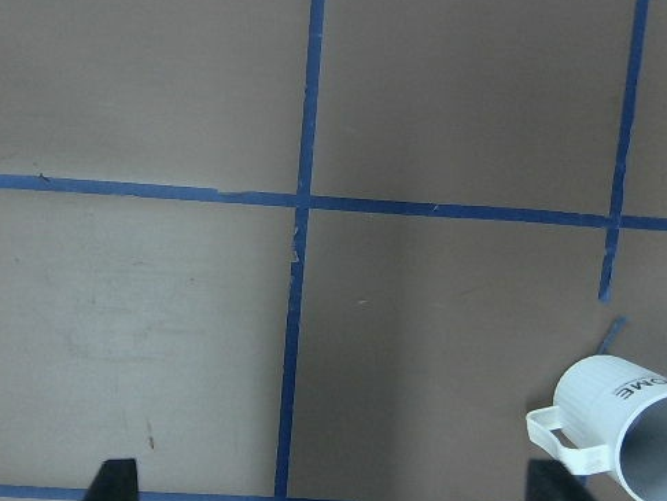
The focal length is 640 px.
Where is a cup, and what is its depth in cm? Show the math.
Position in the image: (656, 464)
Edges: (612, 475), (655, 374)
Size in the image = √((655 − 612)² + (475 − 374)²) = 110 px
True size ≈ 7.7 cm
Depth = focal length × true size / size in the image = 640 × 7.7 / 110 = 44.8 cm
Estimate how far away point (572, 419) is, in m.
0.464
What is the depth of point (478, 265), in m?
0.492
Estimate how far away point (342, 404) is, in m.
0.500
